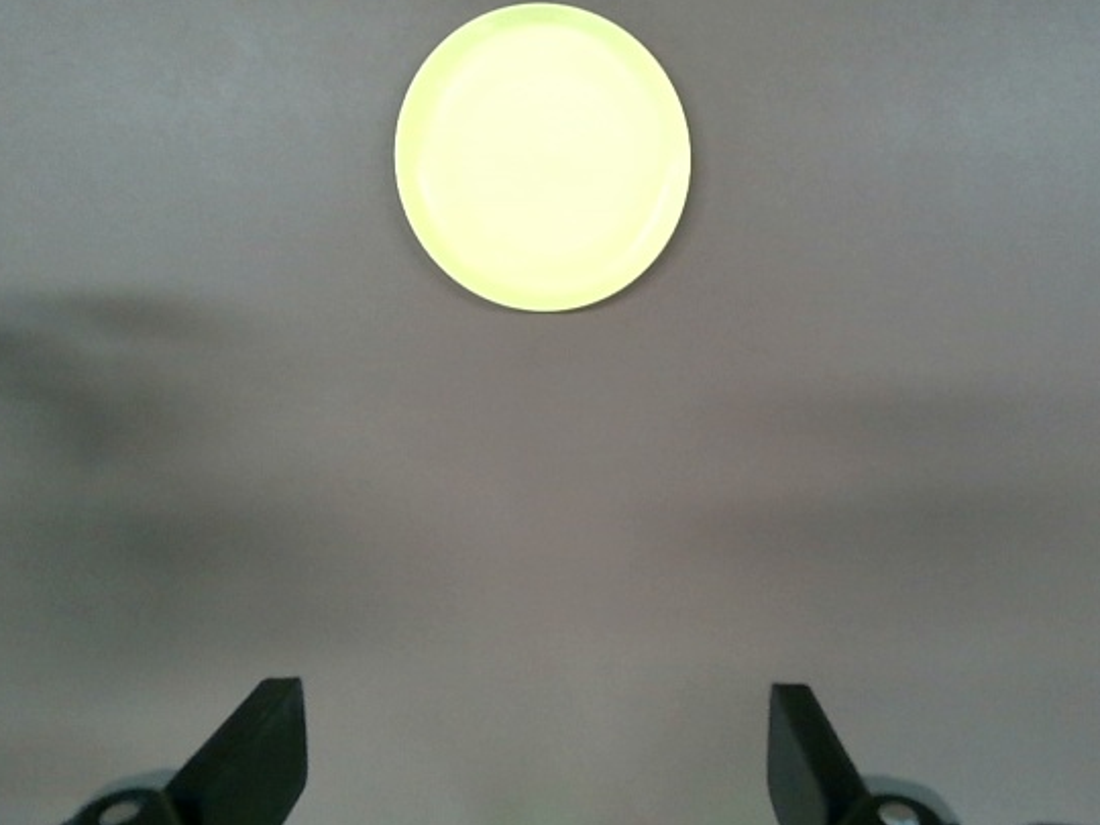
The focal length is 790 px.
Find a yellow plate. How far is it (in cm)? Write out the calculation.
Location: (540, 147)
Edges: (542, 5), (542, 310)
Size in the image = 310 − 5 = 305 px
Real size ≈ 18.6 cm
Depth = focal length × real size ÷ size in the image = 790 × 18.6 ÷ 305 = 48.2 cm
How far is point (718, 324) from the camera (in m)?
0.536
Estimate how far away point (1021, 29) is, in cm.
49.2
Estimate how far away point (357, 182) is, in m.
0.510
